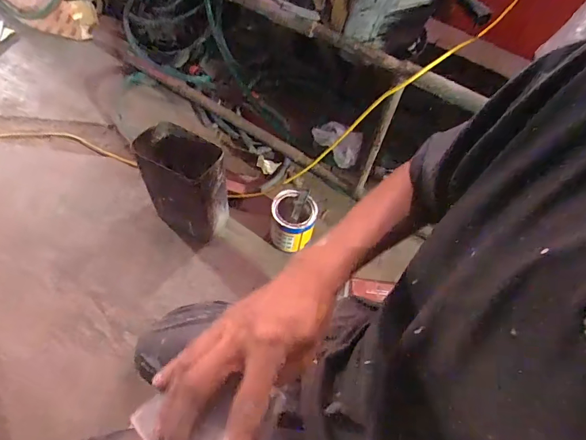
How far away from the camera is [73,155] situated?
1128 mm

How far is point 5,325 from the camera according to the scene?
2.835 ft

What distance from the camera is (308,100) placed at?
113.4 centimetres

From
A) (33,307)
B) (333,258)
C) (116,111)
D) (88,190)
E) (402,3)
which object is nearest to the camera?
(333,258)

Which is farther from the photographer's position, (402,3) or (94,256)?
(94,256)

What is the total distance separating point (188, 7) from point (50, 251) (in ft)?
2.64

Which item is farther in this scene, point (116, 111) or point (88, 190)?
point (116, 111)

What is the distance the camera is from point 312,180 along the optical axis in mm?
1134

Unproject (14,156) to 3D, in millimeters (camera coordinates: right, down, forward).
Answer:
(-795, -181, 1112)

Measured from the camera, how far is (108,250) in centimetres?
95.2

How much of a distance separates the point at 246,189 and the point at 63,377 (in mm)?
596

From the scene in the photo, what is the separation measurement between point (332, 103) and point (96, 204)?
69.6cm

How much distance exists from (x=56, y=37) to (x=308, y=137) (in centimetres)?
102.3

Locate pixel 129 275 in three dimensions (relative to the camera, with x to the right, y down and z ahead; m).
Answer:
(-0.393, 0.132, 0.939)

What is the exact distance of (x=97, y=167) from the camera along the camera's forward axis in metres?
1.10

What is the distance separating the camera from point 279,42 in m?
1.14

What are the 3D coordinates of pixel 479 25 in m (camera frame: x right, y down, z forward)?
(0.420, -0.438, 0.877)

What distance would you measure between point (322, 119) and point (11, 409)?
1011 mm

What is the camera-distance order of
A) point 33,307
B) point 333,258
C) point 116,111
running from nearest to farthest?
point 333,258, point 33,307, point 116,111

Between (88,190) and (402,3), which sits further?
(88,190)

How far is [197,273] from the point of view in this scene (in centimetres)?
94.7

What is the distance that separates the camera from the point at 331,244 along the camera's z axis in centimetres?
40.0

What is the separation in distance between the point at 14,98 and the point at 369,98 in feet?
3.52
